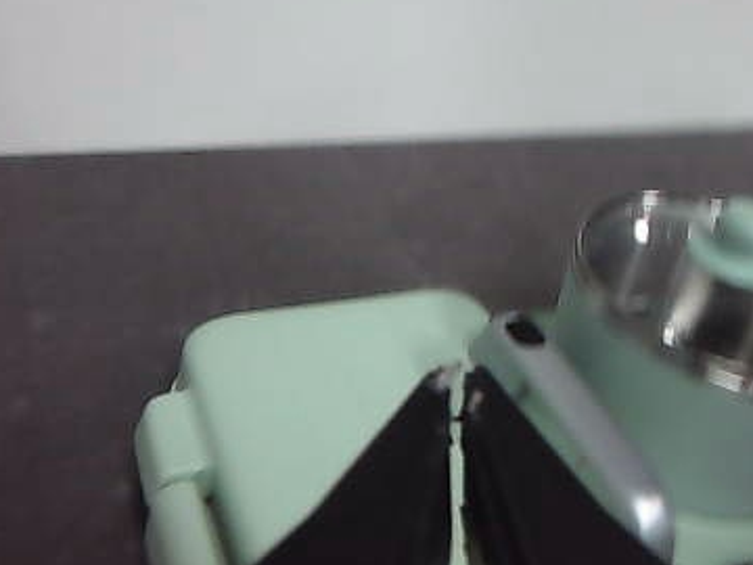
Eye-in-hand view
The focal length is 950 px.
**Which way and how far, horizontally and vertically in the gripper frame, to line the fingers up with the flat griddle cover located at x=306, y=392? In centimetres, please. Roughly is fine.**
7 cm left; 18 cm down

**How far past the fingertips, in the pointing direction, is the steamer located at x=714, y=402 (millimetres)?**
About 260 mm

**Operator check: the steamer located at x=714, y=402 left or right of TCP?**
Right

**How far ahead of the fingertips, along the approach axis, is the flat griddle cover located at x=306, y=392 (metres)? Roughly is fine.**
About 0.27 m

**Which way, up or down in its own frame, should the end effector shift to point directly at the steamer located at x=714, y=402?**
Down

